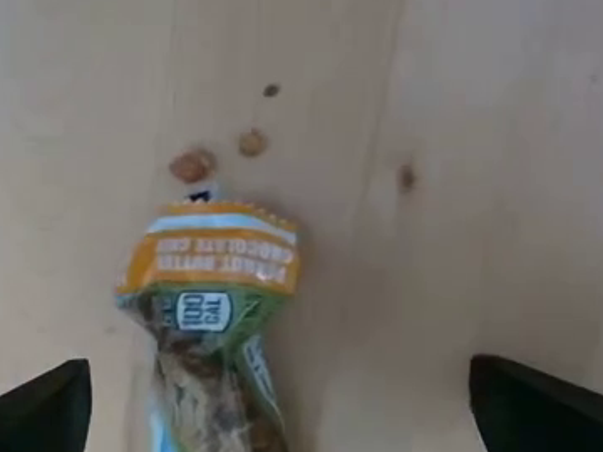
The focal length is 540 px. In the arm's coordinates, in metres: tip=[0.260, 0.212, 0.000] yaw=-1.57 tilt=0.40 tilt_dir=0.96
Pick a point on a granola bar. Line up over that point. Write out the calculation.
Granola bar: pixel (216, 389)
Going straight down, the gripper lands at: (280, 371)
Error right in the picture ~ -0.011 m
Error up in the picture ~ -0.002 m
Picture right, in the arm's axes = (cos(yaw), sin(yaw)) = (cos(-1.57), sin(-1.57)) = (0.001, -1.000)
Picture up, in the arm's axes = (-sin(yaw), cos(yaw)) = (1.000, 0.001)
Move = error right * picture right + error up * picture up = -0.011 * (0.001, -1.000) + (-0.002) * (1.000, 0.001) = (-0.002, 0.011) m
New position = tip + move = (0.260, 0.212) + (-0.002, 0.011) = (0.258, 0.223) m
Length of the move = sqrt((-0.002)**2 + 0.011**2) = 0.011 m
Lined up before the move (within 0.02 m)? 0.011 < 0.02, so yes
